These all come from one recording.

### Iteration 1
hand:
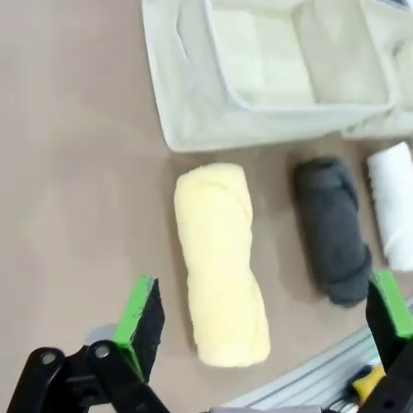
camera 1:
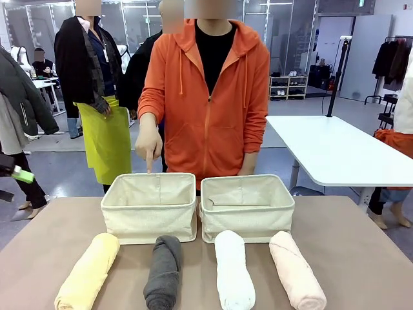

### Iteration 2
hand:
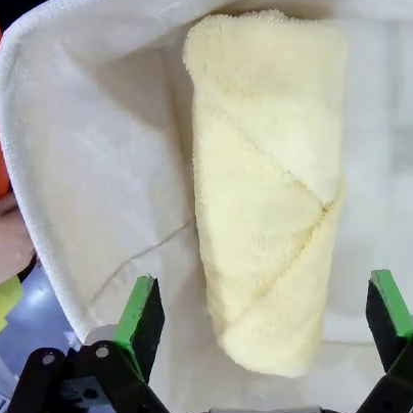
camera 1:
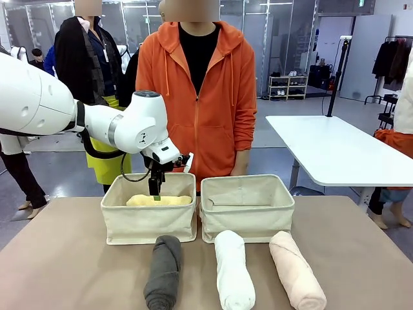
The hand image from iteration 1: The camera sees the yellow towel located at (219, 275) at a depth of 14.0 inches.
